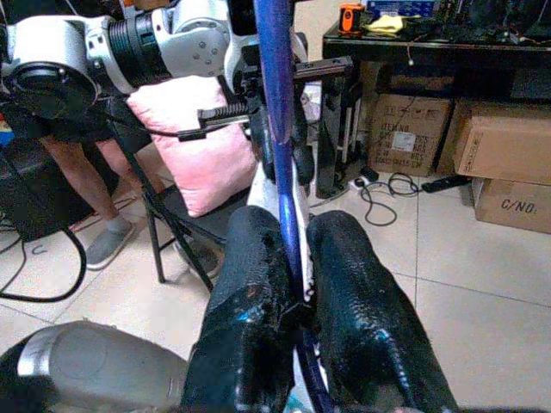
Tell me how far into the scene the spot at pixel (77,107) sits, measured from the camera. 0.308 m
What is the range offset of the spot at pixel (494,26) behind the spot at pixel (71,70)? 0.816 m
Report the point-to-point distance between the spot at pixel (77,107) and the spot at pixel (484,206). 1.344 m
